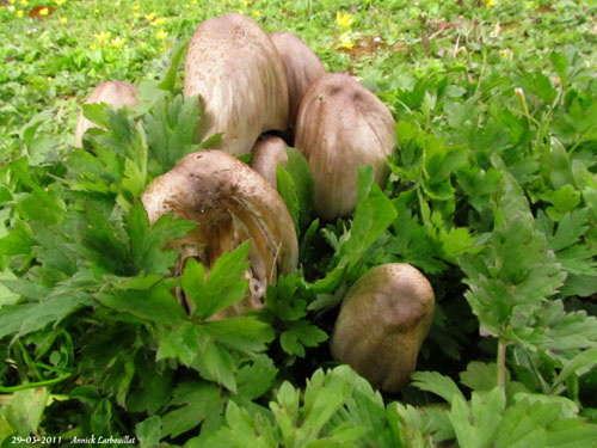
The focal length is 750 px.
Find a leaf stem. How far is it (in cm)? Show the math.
Position in the image: (502, 362)
Edges: (502, 337), (504, 390)
Apparent size = √((504 - 502)² + (390 - 337)²) = 53 px
Physical size ≈ 1.7 cm
Distance = focal length × physical size / apparent size = 750 × 1.7 / 53 = 24.1 cm
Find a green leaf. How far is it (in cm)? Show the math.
Position in the image: (361, 229)
Edges: (311, 307), (371, 167)
Apparent size = √((371 - 311)² + (307 - 167)²) = 152 px
Physical size ≈ 5.4 cm
Distance = focal length × physical size / apparent size = 750 × 5.4 / 152 = 26.6 cm
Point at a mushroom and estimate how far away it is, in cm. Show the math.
Position in the image: (226, 219)
Edges: (173, 167), (288, 272)
Apparent size = √((288 - 173)² + (272 - 167)²) = 156 px
Physical size ≈ 5.3 cm
Distance = focal length × physical size / apparent size = 750 × 5.3 / 156 = 25.5 cm
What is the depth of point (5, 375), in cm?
27.0
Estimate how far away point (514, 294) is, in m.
0.234
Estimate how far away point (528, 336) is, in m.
0.229
